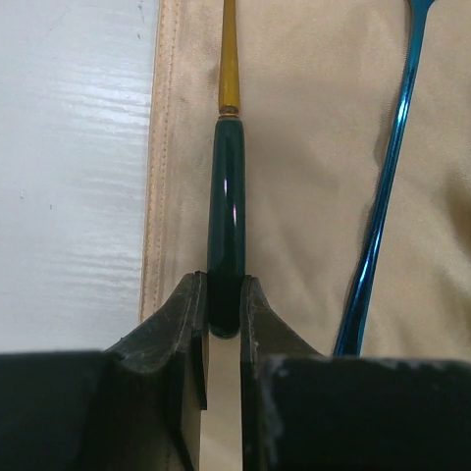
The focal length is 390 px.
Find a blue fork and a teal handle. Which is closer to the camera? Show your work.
Blue fork: at (348, 343), depth ≈ 16.8 cm
Teal handle: at (226, 225), depth ≈ 13.6 cm
Depths: 13.6 < 16.8
Closer: teal handle
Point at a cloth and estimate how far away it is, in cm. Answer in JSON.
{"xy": [322, 61], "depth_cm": 14.0}
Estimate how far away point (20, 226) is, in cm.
15.2
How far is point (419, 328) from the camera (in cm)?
16.8
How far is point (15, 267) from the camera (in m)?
0.156
